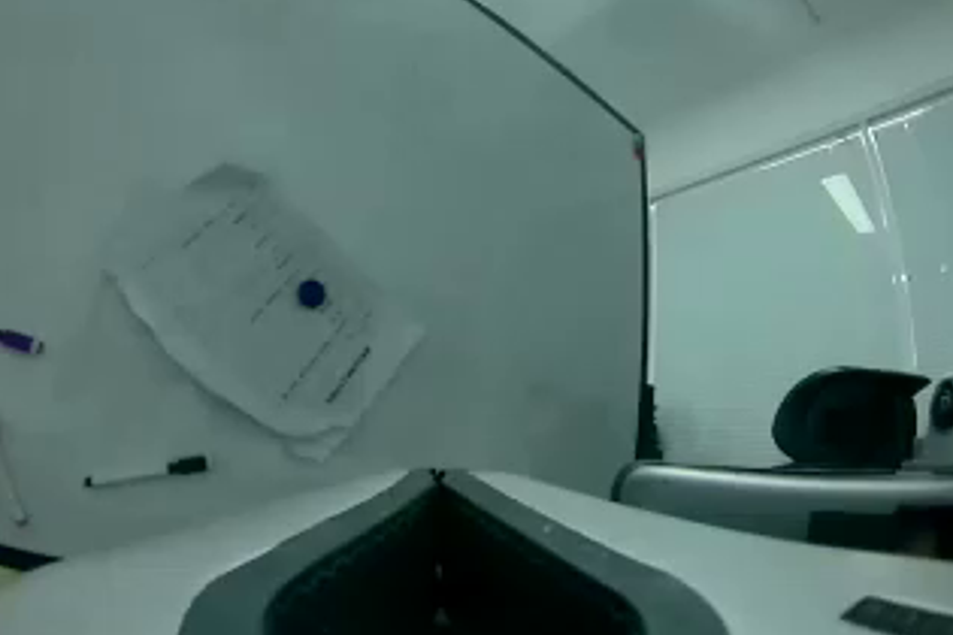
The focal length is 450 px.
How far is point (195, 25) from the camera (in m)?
0.48
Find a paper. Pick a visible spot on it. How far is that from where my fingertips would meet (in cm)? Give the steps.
Where the fingertips would meet: pixel (464, 463), depth ≈ 11.0 cm
Paper: pixel (213, 258), depth ≈ 45.9 cm
Forward = object depth − fingertip depth = 45.9 − 11.0 = 34.9 cm
Right of the fingertips ≈ -24.3 cm
Down from the fingertips ≈ -4.9 cm
Straight-line distance = √(forward² + right² + down²) = √(34.9² + (-24.3)² + (-4.9)²) = 42.8 cm
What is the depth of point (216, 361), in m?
0.44
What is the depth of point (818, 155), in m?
1.75
